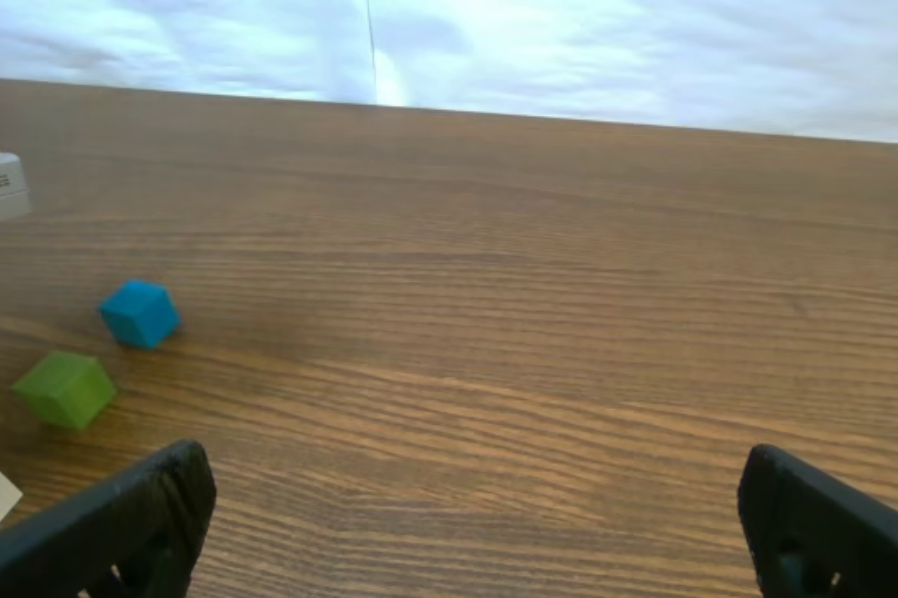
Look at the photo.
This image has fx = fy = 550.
Which side of the image centre has room free of the green cube seen at 65,389, left or right?
A: right
B: left
=> A
If the green cube seen at 65,389 slid sideways at a constant speed, which way, left or right, would get it out of the photo sooner?
A: left
B: right
=> A
After mirroring the image top-to-bottom, on which side of the gripper, left or right, would the blue cube seen at 138,314 sit?
A: left
B: right
=> A
Seen from the camera, would moving rightward make the gripper's sideways miss of the blue cube seen at 138,314 worse?
A: no
B: yes
=> B
